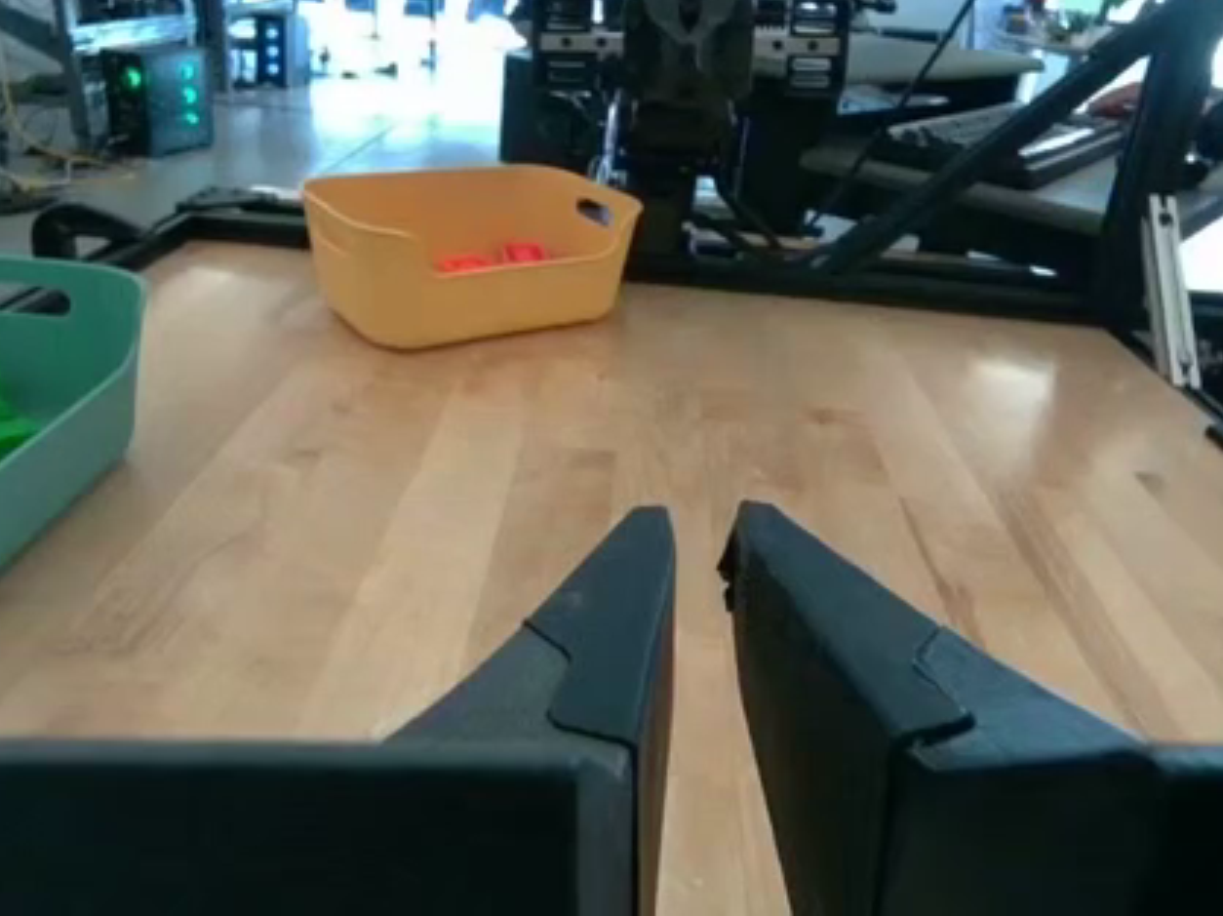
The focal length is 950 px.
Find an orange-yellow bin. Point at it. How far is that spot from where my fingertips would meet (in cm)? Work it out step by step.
Where the fingertips would meet: at (705, 565), depth ≈ 11.0 cm
Orange-yellow bin: at (443, 311), depth ≈ 56.9 cm
Ahead = object depth - fingertip depth = 56.9 - 11.0 = 45.9 cm
Right of the fingertips ≈ -11.4 cm
Down from the fingertips ≈ -7.1 cm
Total distance = sqrt(ahead^2 + right^2 + down^2) = sqrt(45.9^2 + (-11.4)^2 + (-7.1)^2) = 47.8 cm
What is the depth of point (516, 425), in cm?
50.2
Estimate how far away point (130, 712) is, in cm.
29.6
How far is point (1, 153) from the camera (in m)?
4.06
